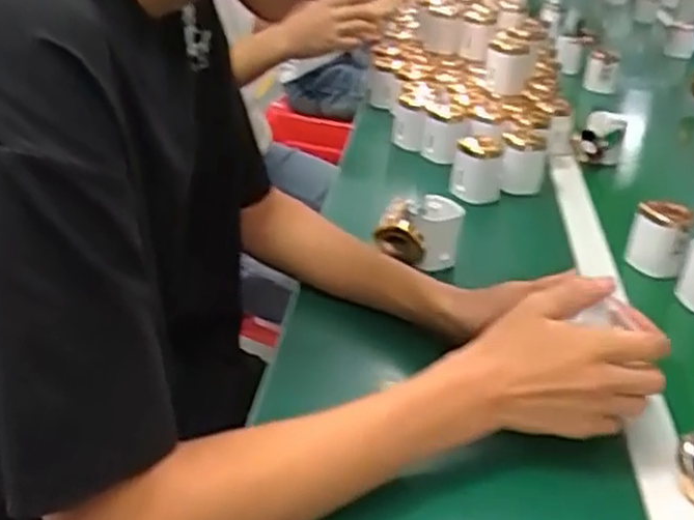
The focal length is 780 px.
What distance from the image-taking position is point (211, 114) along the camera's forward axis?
0.742 metres

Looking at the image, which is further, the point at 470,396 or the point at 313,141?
the point at 313,141

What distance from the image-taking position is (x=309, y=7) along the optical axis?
46.23 inches

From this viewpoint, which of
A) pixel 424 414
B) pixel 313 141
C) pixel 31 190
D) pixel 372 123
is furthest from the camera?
pixel 313 141

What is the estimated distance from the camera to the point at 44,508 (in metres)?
0.410

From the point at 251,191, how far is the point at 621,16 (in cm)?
213.0

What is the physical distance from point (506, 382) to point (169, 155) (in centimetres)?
29.3

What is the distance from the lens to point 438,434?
54.9cm

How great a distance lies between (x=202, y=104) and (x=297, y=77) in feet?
4.653

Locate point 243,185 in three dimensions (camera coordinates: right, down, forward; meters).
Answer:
(-0.106, -0.076, 0.794)

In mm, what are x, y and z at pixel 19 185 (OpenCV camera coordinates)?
(-161, -36, 383)

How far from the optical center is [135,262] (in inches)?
17.33

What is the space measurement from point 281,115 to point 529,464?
70.46 inches

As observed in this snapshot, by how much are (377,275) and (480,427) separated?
9.06 inches

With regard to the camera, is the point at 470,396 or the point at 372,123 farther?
the point at 372,123

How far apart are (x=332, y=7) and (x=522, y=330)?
801mm

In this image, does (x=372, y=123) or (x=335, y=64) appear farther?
(x=335, y=64)

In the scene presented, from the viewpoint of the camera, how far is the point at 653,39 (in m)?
2.299

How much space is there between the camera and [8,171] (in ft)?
1.240

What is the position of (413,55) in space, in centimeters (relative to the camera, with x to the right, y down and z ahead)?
(11.9, -36.8, 139.4)

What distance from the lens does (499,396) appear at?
0.561 metres

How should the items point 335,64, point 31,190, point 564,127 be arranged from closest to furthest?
point 31,190, point 564,127, point 335,64

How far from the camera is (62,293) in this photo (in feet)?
1.328
